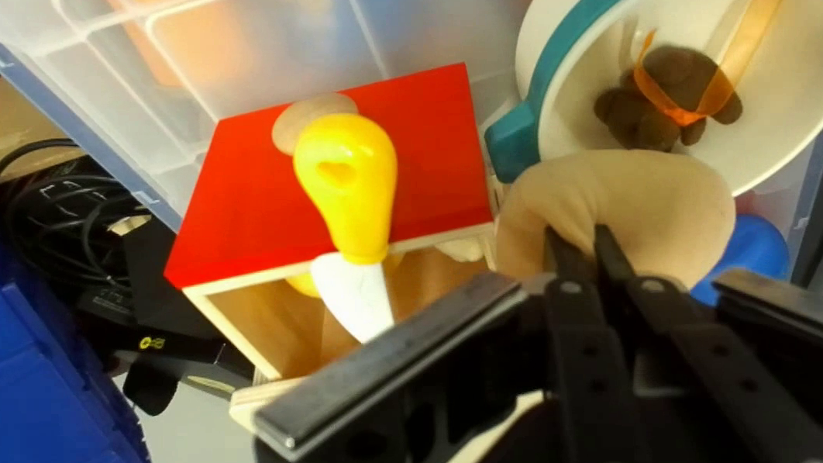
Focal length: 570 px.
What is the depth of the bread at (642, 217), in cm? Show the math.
Physical size ≈ 7.2 cm
Endpoints: (501, 209), (734, 223)
Size in pixels = √((734 - 501)² + (223 - 209)²) = 233 px
Distance from the camera = focal length × physical size / size in pixels = 570 × 7.2 / 233 = 17.6 cm
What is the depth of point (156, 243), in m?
0.453
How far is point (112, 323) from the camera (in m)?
0.526
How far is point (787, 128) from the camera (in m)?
0.247
